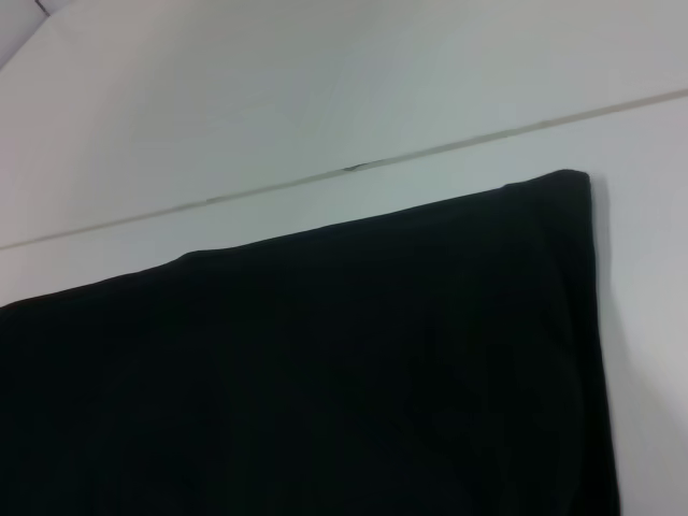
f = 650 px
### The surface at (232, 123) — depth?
53.4 centimeters, roughly.

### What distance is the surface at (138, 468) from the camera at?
I'd estimate 32.0 centimeters.

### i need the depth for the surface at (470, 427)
The depth is 25.4 centimeters.

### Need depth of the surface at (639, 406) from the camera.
The camera is 23.7 centimeters from the surface at (639, 406).

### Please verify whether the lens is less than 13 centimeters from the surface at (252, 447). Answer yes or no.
No

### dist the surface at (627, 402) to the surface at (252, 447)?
Close to 15.9 centimeters.

